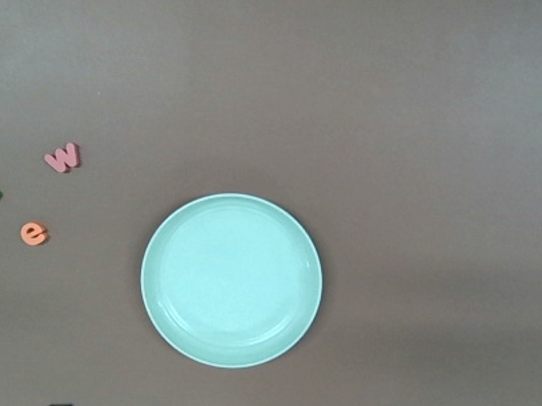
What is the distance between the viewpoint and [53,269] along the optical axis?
581 millimetres

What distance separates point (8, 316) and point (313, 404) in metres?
0.373

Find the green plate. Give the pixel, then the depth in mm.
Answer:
[231, 280], 577 mm

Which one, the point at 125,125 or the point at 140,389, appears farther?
the point at 140,389

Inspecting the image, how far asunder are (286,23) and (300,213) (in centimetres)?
20.1

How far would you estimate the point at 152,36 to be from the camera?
21.56 inches

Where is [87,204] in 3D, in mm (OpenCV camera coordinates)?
(-204, 2, 571)

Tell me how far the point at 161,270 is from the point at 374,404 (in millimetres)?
297

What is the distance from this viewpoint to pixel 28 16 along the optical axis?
545mm

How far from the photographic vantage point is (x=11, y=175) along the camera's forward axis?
1.857 feet

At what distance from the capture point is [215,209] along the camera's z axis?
1.846 feet

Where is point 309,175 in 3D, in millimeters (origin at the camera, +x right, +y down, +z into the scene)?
(42, -30, 567)

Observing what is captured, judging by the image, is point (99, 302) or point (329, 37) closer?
point (329, 37)

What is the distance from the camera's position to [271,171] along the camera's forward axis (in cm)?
56.7

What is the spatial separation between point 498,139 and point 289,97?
0.231 m

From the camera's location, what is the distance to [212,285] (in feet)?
1.897

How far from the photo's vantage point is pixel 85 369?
59.7 centimetres
